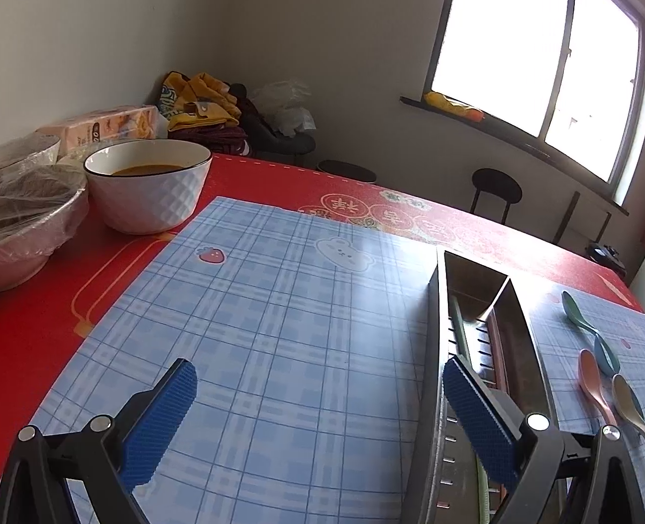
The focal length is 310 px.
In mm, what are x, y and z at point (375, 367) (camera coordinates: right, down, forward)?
(38, 75, 205)

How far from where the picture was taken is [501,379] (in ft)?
0.68

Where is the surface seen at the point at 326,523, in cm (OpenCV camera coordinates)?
(0.2, 12.8, 10.9)

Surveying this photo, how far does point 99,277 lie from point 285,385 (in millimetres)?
185

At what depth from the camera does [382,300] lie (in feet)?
0.90

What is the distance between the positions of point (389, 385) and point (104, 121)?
2.002ft

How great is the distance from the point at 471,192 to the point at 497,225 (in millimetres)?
771

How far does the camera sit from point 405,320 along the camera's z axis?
0.26m

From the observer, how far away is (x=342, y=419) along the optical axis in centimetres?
16.6

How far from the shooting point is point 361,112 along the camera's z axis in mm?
1128

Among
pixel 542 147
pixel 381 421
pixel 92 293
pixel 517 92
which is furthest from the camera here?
pixel 542 147

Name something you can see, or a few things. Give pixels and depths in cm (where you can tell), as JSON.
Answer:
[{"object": "plastic-covered bowl", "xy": [7, 234]}, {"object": "long steel utensil tray", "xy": [430, 388]}, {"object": "green chopstick", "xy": [456, 319], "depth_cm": 26.8}]

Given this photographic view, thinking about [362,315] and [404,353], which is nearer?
[404,353]

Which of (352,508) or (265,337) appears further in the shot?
(265,337)

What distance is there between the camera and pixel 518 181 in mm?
1189

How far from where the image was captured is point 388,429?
164mm

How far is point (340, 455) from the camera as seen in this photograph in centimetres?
14.5

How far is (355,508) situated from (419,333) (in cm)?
15.6
